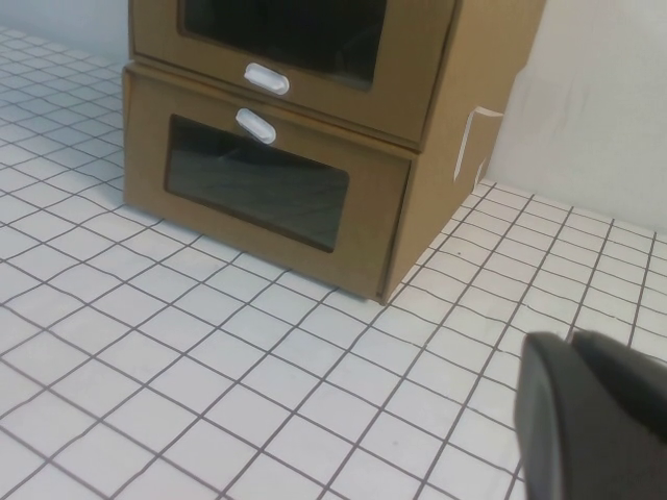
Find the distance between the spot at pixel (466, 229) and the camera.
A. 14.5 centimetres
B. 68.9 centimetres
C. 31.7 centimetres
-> B
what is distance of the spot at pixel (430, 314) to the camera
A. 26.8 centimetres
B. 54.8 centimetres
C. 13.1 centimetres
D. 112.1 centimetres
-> B
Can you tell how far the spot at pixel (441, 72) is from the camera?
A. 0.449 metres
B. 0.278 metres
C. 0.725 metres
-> A
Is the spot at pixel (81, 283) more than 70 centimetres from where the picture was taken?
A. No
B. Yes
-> A
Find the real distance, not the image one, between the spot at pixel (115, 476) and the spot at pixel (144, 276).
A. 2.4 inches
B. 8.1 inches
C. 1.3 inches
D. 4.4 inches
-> B
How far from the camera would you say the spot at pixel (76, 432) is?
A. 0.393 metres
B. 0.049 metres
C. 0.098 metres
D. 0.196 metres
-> A
